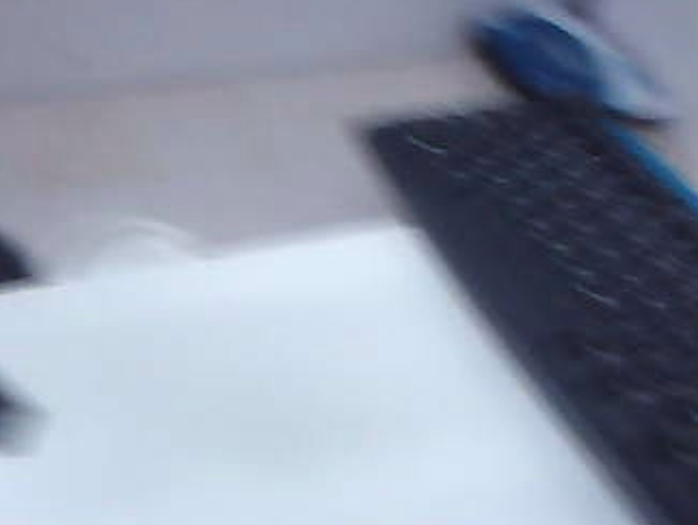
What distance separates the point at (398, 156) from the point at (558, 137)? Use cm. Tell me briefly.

The straight-line distance between the point at (398, 156) and the point at (558, 137) is 9.0 cm.

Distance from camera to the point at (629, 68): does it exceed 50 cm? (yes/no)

Yes

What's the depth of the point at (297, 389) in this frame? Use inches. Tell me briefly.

The point at (297, 389) sits 15.9 in from the camera.

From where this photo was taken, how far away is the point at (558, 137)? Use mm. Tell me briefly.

In camera coordinates, the point at (558, 137) has a depth of 531 mm.

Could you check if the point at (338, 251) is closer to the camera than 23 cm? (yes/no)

No

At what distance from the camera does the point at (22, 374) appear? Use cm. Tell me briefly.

The z-distance from the camera to the point at (22, 374) is 40.0 cm.

